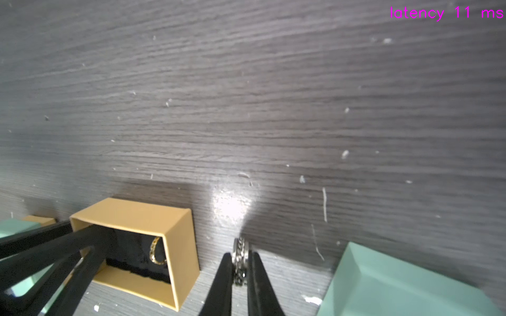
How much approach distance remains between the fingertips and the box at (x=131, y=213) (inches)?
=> 1.0 inches
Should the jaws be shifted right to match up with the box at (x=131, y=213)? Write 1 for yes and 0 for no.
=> 0
